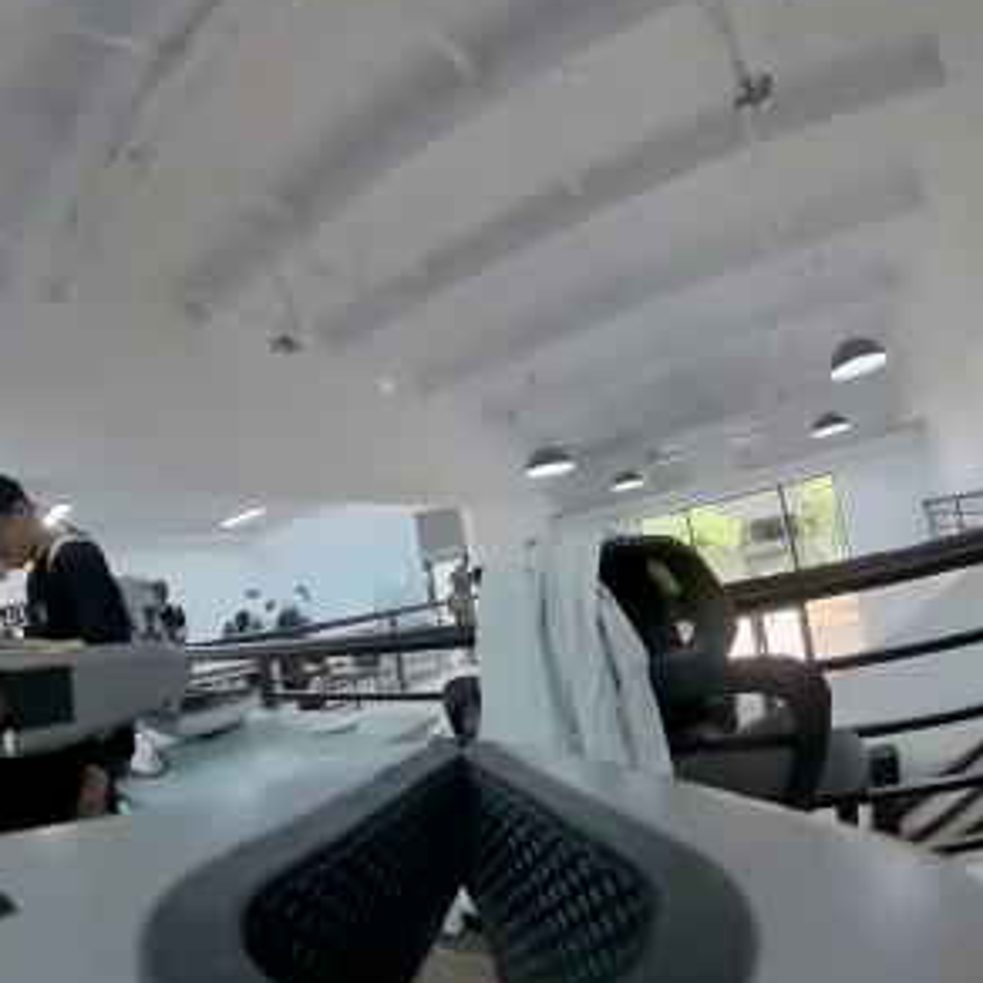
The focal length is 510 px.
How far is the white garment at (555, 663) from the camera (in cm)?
52.5
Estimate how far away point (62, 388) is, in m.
3.14
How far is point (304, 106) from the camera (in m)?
2.19
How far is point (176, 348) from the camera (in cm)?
374.1
